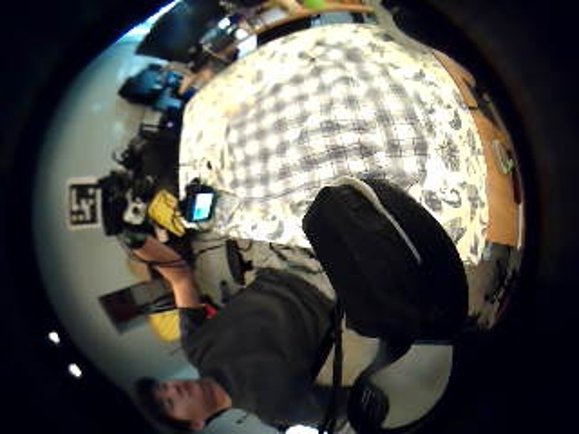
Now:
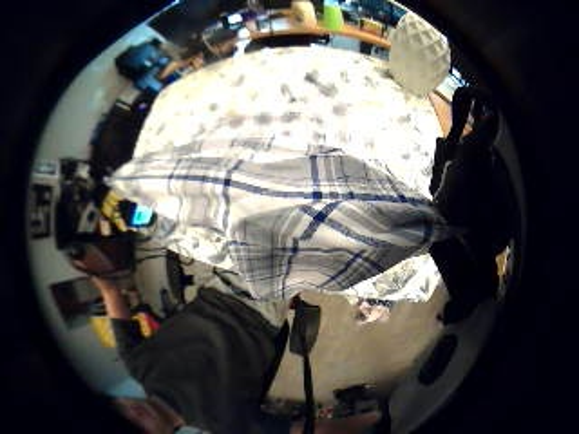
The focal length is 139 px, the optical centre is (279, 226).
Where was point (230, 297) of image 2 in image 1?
[286, 273]
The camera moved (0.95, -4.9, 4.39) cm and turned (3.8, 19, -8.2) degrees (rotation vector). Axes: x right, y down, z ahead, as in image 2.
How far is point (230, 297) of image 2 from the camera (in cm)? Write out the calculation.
Same point in image 1: (286, 273)
Lens distortion: too large to triangulate
Depth: about 51.4 cm
